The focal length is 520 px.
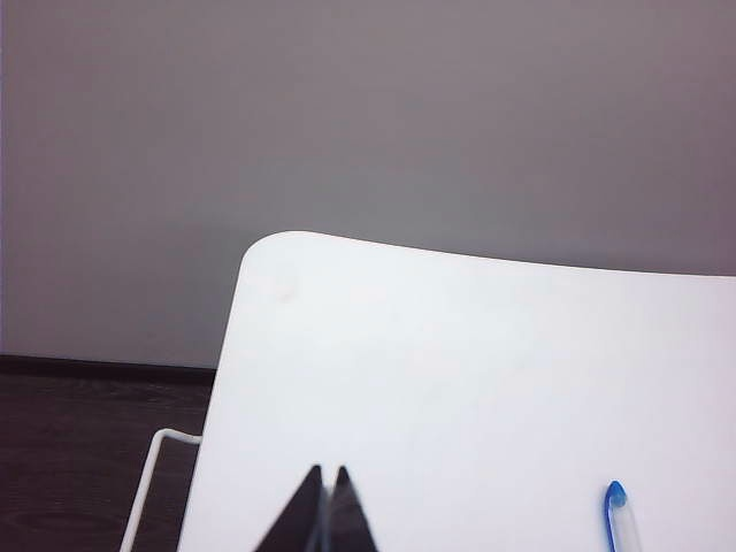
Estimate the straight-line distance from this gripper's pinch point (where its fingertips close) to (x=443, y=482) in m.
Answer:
0.226

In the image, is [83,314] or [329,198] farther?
[83,314]

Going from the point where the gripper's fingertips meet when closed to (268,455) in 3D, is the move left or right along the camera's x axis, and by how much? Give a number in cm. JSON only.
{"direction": "left", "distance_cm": 5.3}

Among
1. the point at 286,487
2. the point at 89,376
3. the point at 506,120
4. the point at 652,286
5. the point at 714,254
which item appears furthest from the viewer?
the point at 89,376

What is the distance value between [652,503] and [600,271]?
8.70 inches

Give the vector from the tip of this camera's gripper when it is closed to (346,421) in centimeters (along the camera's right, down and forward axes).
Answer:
(-1.0, 5.1, 22.8)

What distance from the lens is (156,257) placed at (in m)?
0.898

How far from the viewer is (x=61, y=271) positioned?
91.8cm

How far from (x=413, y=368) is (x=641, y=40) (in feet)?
1.911

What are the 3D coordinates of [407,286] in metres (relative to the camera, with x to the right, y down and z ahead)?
(0.024, 0.008, 0.425)

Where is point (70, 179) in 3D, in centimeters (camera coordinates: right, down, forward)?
(-46.5, -14.8, 79.4)

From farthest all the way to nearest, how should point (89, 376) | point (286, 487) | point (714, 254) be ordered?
point (89, 376) > point (714, 254) > point (286, 487)

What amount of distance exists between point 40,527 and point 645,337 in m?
0.986

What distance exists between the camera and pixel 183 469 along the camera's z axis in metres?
1.004

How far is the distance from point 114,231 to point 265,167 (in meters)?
0.288

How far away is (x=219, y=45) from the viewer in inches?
26.32

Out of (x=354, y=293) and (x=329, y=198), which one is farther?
(x=329, y=198)

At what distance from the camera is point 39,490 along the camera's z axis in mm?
929

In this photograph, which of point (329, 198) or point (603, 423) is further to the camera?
point (329, 198)

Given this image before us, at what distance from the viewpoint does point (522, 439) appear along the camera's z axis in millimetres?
330

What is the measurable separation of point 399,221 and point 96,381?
75.3cm

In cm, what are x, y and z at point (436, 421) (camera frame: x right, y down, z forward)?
(3.7, 9.2, 33.2)

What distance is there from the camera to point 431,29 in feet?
2.174

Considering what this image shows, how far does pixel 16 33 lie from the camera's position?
65.1 centimetres

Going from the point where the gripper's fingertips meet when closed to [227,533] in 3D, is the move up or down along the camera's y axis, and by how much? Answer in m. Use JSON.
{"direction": "down", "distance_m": 0.088}

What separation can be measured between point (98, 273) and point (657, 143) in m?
0.935

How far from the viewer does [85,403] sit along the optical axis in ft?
3.519
